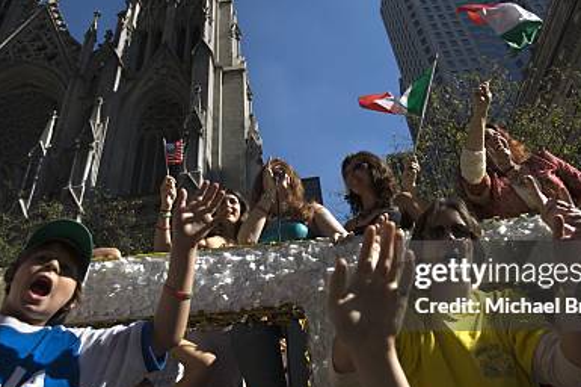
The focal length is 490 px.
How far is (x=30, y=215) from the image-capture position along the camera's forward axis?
20529 mm

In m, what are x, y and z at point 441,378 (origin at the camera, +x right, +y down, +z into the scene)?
(0.72, 0.87, 2.31)

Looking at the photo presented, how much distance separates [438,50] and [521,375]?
6895 centimetres

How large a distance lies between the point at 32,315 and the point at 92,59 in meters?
31.9

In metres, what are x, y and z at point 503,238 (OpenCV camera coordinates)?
(1.58, 0.33, 3.58)

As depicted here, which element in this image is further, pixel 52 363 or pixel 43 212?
pixel 43 212

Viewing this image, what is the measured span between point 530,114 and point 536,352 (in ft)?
46.1

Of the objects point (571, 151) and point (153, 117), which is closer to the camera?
point (571, 151)

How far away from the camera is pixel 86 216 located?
19989 mm

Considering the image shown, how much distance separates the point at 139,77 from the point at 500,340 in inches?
1144

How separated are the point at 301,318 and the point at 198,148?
61.9ft

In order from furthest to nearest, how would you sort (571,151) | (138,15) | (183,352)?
(138,15) → (571,151) → (183,352)

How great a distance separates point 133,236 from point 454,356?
18.8m

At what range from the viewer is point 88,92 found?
2911cm

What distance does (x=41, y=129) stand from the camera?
30152mm

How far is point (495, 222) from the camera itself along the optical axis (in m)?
3.82

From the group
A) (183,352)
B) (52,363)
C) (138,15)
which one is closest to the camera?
(52,363)

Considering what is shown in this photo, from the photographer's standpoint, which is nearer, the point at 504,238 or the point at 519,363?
the point at 519,363

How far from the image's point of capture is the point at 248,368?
12.4ft

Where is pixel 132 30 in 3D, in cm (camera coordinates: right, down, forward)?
(-1025, -1056, 3222)

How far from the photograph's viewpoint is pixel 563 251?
2011 millimetres

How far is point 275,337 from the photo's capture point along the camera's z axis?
3941 mm

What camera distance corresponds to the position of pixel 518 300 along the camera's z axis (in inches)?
96.7
